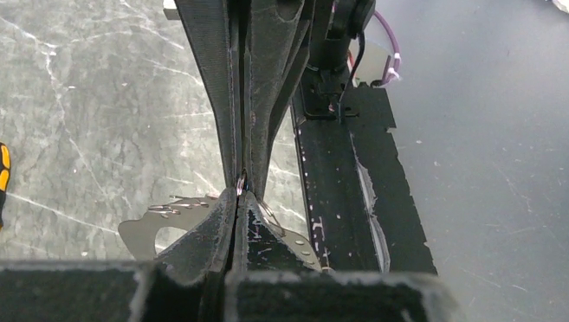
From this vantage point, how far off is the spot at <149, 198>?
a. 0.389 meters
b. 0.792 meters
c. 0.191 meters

a. 0.389 meters

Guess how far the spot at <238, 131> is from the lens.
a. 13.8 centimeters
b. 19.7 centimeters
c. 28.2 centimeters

a. 13.8 centimeters

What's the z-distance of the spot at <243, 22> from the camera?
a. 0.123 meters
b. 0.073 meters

a. 0.123 meters

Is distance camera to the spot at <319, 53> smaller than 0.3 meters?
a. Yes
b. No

b. No

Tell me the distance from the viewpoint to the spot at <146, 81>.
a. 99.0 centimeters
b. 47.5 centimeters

b. 47.5 centimeters

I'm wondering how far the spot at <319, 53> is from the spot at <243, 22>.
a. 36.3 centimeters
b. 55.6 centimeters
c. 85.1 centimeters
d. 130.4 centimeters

a. 36.3 centimeters

